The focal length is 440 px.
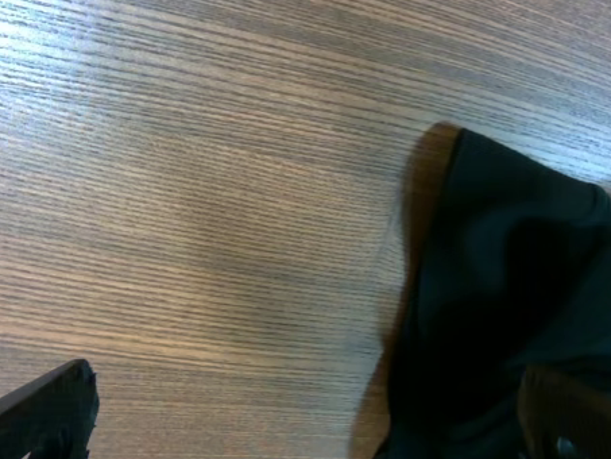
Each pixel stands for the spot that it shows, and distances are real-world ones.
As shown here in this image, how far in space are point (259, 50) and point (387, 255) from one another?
10.0 cm

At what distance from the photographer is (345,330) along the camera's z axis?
204mm

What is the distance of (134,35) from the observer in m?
0.147

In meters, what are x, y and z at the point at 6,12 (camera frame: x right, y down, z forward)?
(-0.095, -0.069, 0.138)

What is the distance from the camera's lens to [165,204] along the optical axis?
168mm

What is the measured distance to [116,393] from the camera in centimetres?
19.3

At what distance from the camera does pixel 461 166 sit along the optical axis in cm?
17.7

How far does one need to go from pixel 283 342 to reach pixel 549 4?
0.178 m

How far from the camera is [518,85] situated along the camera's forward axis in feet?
0.585

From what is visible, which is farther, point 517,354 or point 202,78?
point 517,354

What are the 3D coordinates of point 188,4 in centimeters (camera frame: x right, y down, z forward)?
(-3.9, -7.5, 14.6)

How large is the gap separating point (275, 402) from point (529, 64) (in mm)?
188

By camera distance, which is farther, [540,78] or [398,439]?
[398,439]

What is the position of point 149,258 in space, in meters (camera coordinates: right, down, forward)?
(-0.062, 0.012, 0.175)

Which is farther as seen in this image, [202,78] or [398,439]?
[398,439]

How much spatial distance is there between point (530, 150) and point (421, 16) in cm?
7.6

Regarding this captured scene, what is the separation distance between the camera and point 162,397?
7.81 inches

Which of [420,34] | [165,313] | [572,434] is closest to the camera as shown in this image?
[572,434]

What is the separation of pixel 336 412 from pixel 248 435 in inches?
1.76

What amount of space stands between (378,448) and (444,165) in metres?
0.155

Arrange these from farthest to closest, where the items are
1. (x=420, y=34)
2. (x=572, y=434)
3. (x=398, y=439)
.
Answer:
(x=398, y=439) > (x=420, y=34) > (x=572, y=434)

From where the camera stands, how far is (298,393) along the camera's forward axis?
21.2 centimetres

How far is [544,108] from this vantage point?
18.4 cm
